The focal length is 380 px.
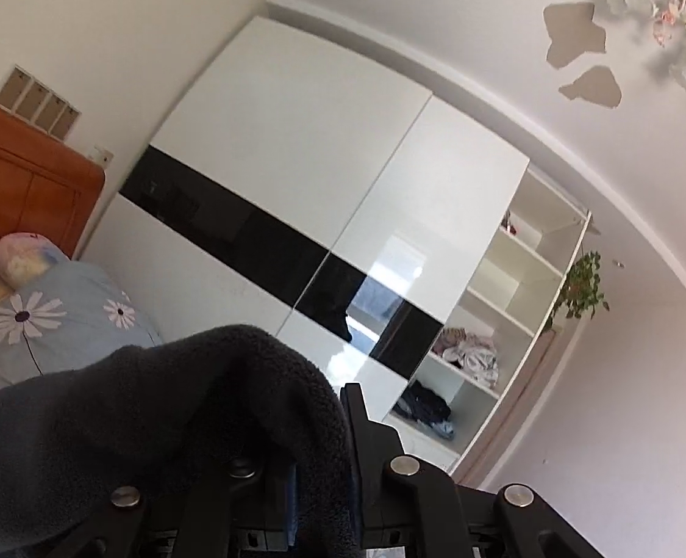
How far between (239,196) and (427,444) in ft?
4.667

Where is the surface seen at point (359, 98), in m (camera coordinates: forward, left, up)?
(1.624, -0.088, 0.850)

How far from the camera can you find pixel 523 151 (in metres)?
1.720

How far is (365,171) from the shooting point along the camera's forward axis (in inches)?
63.02

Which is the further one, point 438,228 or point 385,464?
point 438,228

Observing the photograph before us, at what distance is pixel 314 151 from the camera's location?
1597mm

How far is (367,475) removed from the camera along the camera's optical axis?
0.241 ft

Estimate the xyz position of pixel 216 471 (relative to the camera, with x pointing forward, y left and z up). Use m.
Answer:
(0.069, 0.026, -0.041)

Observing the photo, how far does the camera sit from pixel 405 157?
5.294 ft

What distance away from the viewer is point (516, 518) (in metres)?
0.054

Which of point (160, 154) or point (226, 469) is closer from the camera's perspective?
point (226, 469)

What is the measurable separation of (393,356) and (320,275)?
1.526 feet

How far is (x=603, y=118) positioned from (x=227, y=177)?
1.712 metres

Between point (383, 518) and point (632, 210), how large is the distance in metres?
2.177

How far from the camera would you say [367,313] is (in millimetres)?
1568

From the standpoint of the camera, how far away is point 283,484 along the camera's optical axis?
7.1 cm
